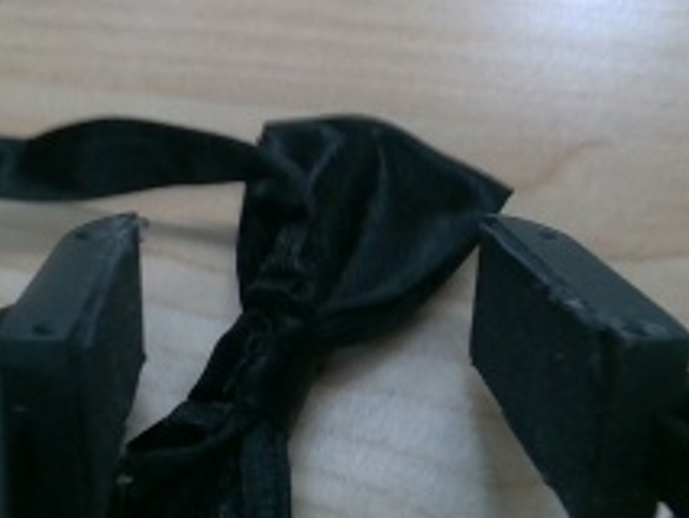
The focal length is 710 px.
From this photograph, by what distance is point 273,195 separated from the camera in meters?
0.119

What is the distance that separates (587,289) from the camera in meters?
0.078

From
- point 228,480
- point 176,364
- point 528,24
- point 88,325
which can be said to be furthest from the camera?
point 528,24

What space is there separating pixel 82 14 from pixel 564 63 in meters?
0.112

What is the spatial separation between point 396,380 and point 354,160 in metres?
0.038

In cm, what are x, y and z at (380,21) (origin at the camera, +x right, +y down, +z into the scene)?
(0.8, -5.3, 15.7)

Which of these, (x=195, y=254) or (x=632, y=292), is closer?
(x=632, y=292)

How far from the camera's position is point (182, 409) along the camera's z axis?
0.101 meters

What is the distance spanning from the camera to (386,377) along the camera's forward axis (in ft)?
0.383

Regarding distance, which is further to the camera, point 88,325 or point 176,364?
point 176,364

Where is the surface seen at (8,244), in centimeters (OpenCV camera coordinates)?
(-6.7, -0.3, 13.3)

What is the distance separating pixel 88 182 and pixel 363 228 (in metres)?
0.051

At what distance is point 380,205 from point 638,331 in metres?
0.056

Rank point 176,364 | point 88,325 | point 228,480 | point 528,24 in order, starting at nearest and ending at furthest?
1. point 88,325
2. point 228,480
3. point 176,364
4. point 528,24

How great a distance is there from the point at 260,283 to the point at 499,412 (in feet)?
0.138

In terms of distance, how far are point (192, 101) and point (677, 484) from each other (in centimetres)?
11.4

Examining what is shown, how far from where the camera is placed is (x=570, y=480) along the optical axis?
7.9 centimetres

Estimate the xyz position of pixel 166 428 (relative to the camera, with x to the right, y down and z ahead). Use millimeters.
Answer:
(-25, 23, 96)

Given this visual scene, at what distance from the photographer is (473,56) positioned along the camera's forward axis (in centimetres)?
15.0

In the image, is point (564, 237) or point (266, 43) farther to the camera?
point (266, 43)

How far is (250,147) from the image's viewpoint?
122 mm

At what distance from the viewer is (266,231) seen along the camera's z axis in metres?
0.119

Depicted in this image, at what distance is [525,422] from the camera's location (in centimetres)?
8.9
